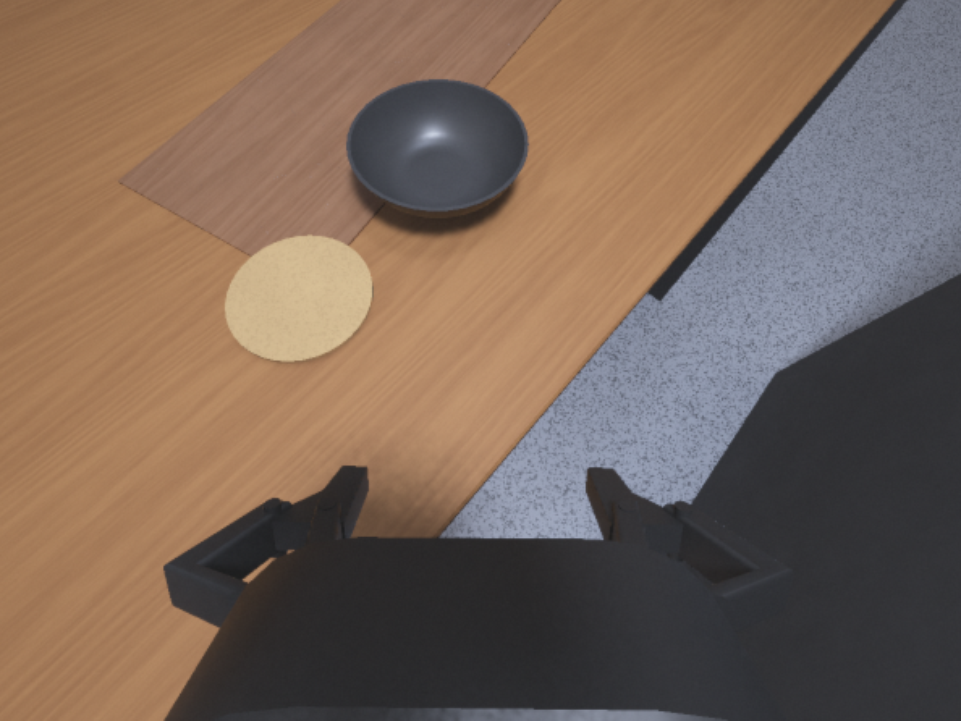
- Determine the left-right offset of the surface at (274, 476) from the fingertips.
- 4.9 inches left
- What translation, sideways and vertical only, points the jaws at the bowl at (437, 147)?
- 1.4 inches left and 5.2 inches up
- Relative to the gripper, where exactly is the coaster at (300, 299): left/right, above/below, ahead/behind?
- 5.0 inches left, 0.8 inches up and 7.3 inches forward
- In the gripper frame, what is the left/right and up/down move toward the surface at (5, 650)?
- 9.8 inches left and 5.5 inches down
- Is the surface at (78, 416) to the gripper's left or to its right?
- left
